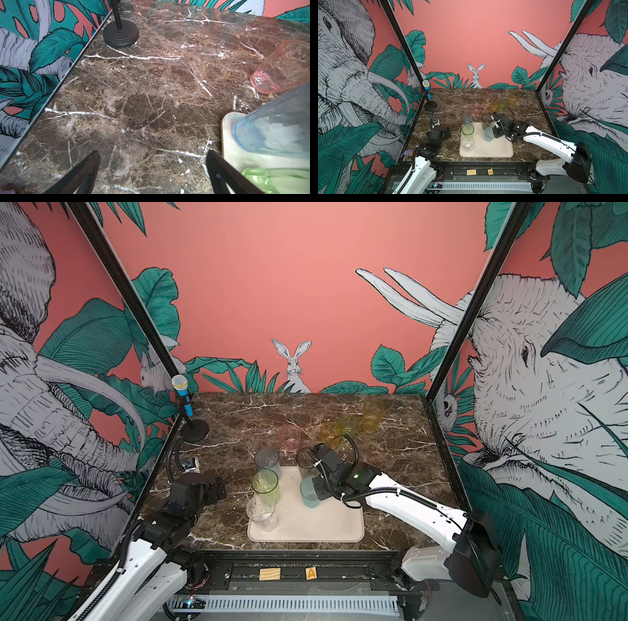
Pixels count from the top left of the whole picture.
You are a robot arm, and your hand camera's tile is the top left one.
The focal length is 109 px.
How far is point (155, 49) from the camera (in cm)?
33.5
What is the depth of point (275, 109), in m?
0.15
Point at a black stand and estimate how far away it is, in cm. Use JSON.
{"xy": [120, 33], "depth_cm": 33.5}
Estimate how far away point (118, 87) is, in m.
0.28
